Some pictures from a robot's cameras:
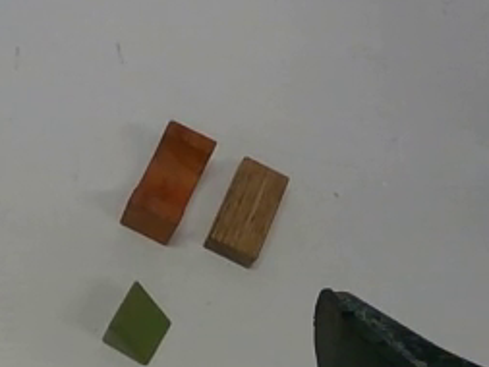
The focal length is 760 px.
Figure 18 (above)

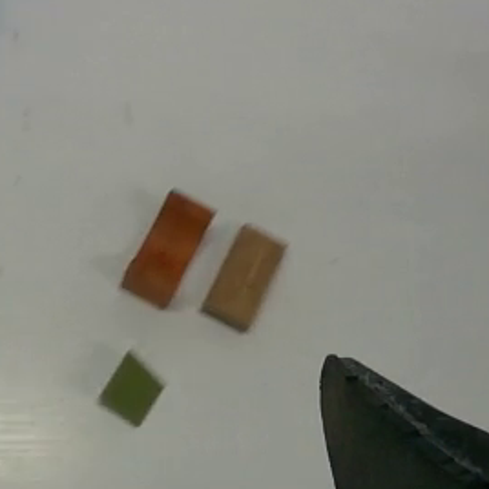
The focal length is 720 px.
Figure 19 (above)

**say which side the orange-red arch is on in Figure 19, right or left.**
left

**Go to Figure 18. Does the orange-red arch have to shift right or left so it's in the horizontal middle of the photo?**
right

